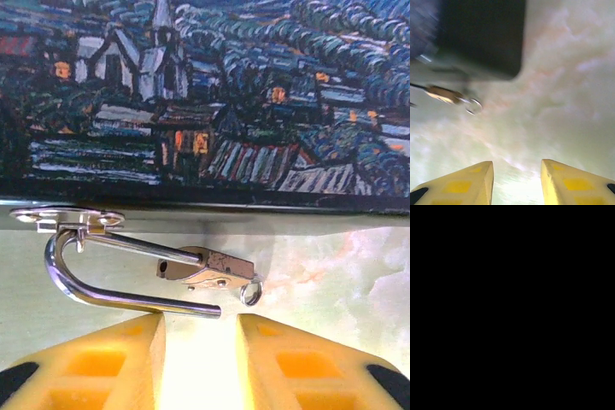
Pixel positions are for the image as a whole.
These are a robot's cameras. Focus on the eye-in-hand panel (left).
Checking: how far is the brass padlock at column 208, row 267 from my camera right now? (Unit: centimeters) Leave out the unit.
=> 11.8
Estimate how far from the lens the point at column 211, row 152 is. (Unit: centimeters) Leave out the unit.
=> 7.2
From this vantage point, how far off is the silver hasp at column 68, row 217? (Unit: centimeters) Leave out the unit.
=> 7.4
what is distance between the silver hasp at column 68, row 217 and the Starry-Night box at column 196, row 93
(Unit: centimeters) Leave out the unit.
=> 4.0
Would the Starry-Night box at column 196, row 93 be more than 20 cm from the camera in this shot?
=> nope
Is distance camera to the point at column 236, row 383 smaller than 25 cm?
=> yep
